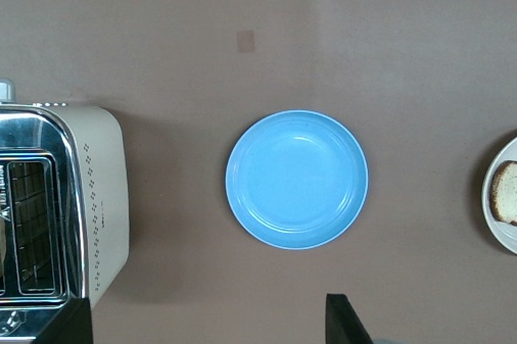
Input: If the robot turned its wrist camera as little as possible so that the toaster just slipped out of view, would it turn right or left?
Output: right
Input: Imagine arms parked at each side of the frame. Which arm, left or right, would need to stretch more to reach the toaster?
Output: right
